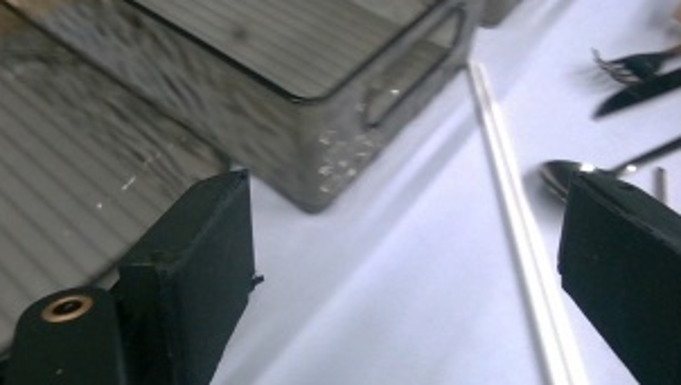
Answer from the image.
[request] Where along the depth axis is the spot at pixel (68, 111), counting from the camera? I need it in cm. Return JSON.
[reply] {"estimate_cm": 25.8}
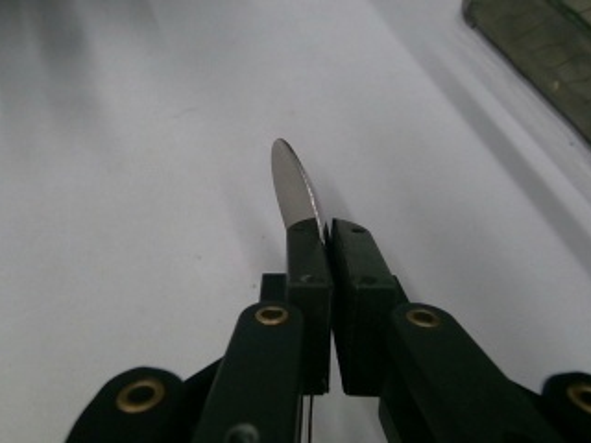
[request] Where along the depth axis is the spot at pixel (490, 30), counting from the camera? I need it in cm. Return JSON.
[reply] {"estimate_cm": 16.8}
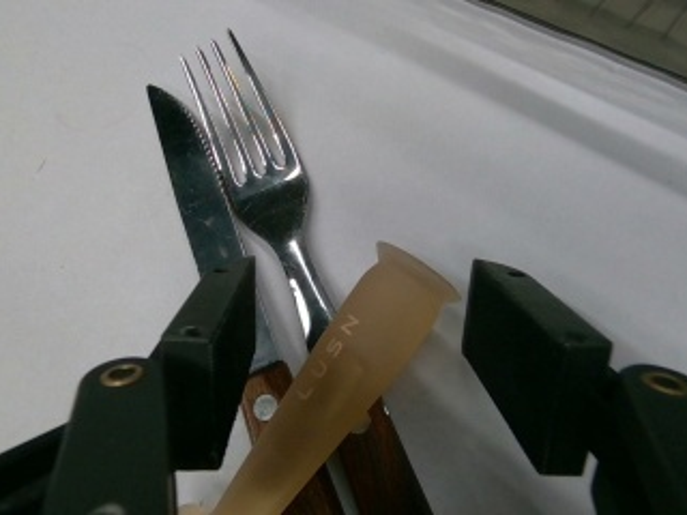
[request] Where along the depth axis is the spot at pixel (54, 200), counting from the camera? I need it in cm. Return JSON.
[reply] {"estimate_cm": 14.6}
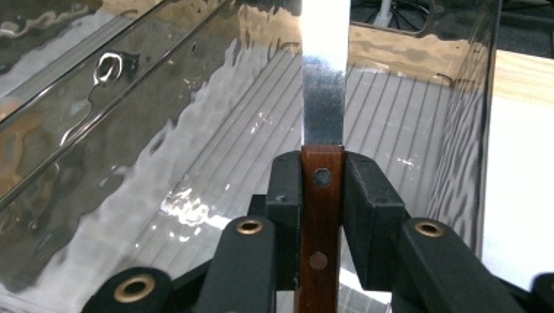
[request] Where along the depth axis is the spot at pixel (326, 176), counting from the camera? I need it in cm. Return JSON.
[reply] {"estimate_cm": 9.0}
